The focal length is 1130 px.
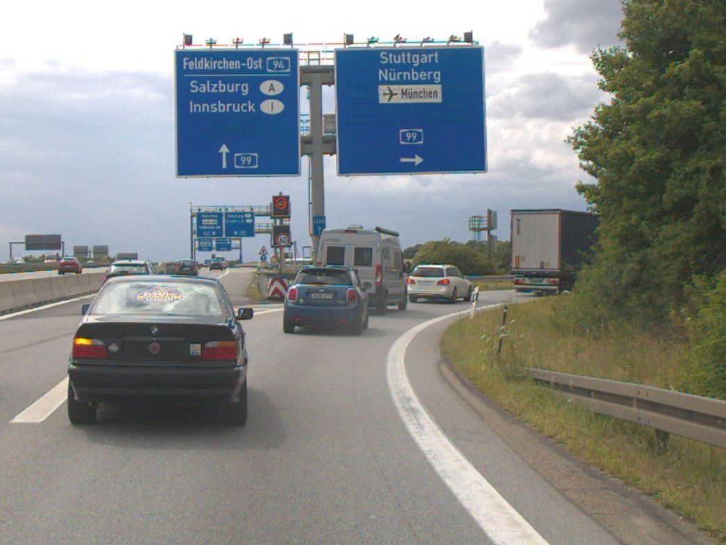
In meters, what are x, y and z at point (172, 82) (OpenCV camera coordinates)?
(-8.63, -8.24, 50.66)

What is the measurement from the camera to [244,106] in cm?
5158

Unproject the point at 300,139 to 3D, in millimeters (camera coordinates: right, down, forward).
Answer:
(-2853, -5820, 51600)

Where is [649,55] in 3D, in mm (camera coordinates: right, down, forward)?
(5920, -4291, 24015)

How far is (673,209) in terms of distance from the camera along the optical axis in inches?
937

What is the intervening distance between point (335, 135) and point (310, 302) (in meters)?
28.4

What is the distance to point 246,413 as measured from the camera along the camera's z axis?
33.2ft

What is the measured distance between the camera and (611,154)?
78.1 feet

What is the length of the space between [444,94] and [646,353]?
116 feet

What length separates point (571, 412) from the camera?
10800 mm

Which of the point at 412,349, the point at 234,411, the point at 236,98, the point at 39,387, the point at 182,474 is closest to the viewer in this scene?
the point at 182,474

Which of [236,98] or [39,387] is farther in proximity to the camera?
[236,98]

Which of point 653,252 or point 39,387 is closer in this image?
point 39,387

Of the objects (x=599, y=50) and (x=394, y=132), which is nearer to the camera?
(x=599, y=50)

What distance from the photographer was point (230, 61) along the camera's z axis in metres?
51.5

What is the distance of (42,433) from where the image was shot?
9.67 m

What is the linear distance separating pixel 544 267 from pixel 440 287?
12.3m

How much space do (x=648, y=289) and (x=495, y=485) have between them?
1720 cm

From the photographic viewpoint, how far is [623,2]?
24921 millimetres

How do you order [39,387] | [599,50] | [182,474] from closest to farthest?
[182,474] < [39,387] < [599,50]

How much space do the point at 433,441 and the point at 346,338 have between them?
13.3 metres

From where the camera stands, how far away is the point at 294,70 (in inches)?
2043

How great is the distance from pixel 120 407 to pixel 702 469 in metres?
5.09
